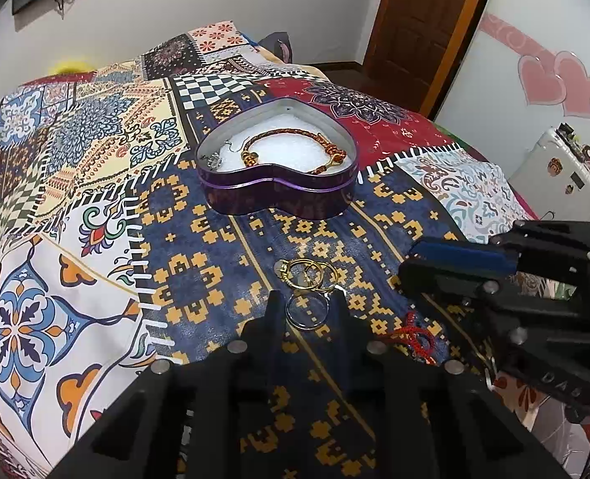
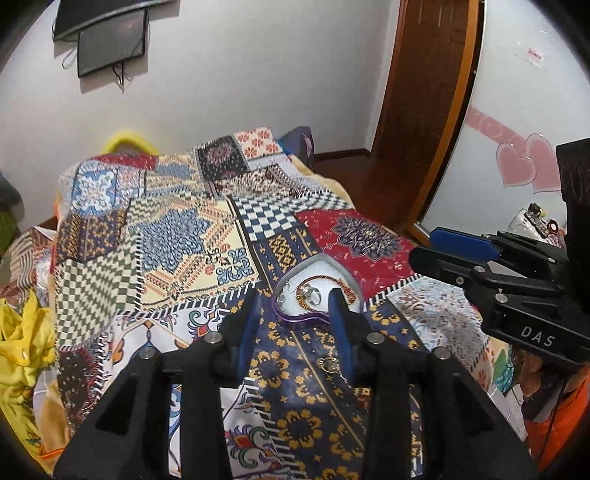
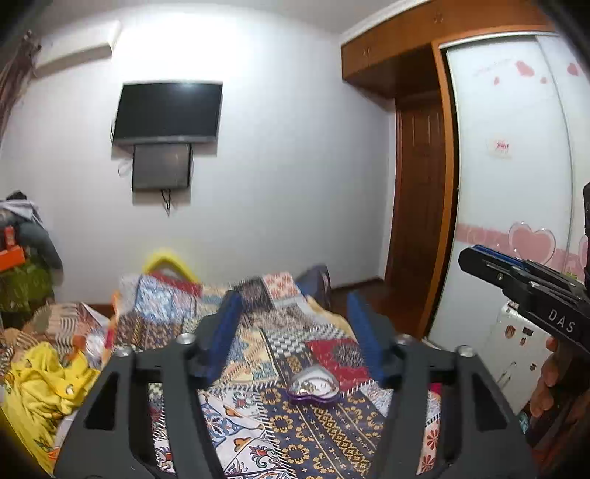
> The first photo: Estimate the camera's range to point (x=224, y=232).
~5.9 in.
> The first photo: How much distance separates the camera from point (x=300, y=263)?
~5.5 in.
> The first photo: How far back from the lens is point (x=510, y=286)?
~3.1 in.
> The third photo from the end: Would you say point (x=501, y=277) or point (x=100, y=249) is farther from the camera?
Point (x=100, y=249).
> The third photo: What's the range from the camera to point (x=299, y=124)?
~63.6 in.
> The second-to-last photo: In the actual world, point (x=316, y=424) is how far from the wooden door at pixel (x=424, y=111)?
~78.2 in.
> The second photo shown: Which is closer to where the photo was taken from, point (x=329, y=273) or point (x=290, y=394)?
Point (x=290, y=394).
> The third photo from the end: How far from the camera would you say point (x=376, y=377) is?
~2.7 in.
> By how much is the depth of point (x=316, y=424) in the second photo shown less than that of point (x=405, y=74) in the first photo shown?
51.0 in.
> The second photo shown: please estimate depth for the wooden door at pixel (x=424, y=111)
~54.6 in.
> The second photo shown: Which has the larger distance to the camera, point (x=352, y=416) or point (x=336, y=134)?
Point (x=336, y=134).
